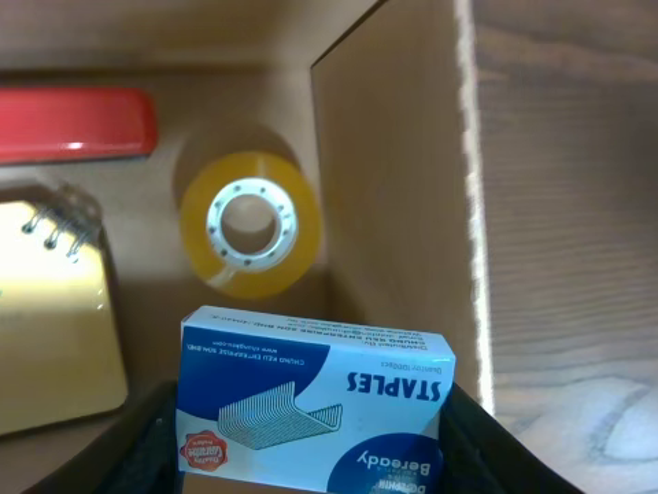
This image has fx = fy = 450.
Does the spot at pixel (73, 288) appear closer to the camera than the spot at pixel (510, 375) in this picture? Yes.
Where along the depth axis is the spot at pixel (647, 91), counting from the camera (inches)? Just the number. 10.4
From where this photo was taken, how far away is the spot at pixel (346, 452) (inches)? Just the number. 3.3
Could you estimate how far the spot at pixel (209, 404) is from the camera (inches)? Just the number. 3.2
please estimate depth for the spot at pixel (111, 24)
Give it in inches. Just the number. 4.9
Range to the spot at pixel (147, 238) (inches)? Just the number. 6.7
